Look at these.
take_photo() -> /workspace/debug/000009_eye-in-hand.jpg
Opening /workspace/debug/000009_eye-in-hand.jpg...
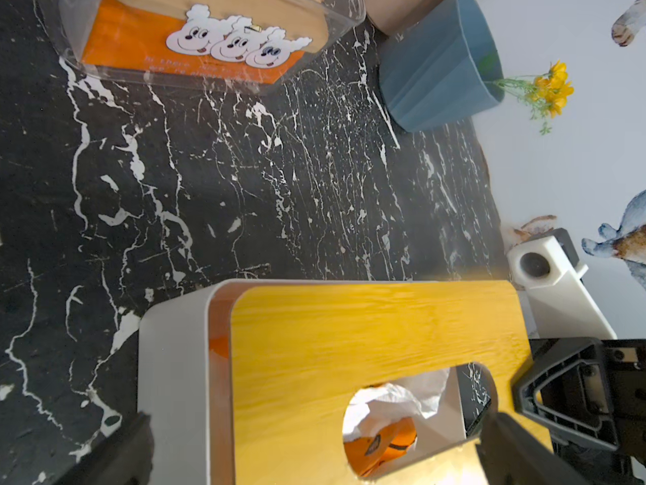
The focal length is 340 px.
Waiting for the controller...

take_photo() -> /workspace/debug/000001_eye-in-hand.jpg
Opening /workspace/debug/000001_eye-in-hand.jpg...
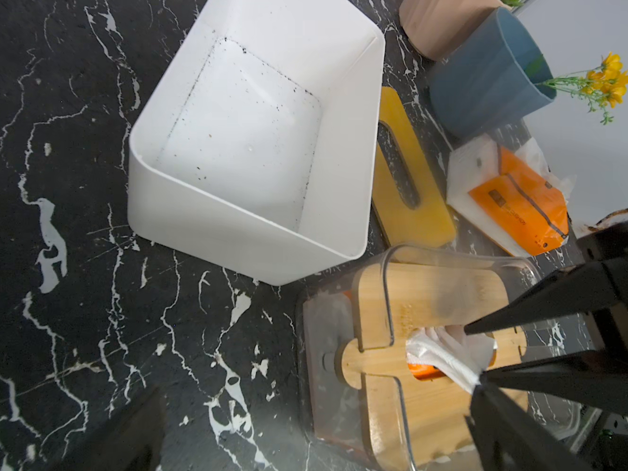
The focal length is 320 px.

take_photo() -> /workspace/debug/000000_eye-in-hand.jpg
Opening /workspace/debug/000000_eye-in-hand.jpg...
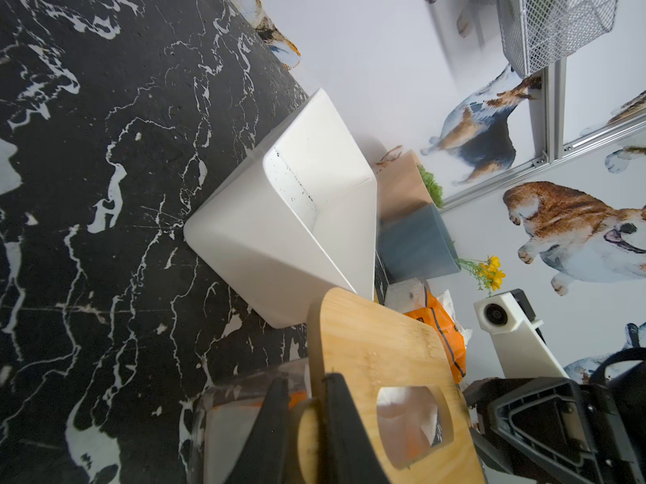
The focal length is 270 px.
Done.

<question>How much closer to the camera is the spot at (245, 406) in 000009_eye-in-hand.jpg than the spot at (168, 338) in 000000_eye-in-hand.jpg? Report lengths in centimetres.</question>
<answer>3.7</answer>
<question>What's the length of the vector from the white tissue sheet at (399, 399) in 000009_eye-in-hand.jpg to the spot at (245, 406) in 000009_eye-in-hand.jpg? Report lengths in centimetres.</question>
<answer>9.3</answer>
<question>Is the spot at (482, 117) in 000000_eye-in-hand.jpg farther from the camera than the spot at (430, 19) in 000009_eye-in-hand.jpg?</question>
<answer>yes</answer>
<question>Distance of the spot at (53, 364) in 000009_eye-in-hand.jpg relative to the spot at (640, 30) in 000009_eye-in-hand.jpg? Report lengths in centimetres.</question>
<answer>85.5</answer>
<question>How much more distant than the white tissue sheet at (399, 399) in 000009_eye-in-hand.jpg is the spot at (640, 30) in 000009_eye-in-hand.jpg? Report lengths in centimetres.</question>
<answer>37.4</answer>
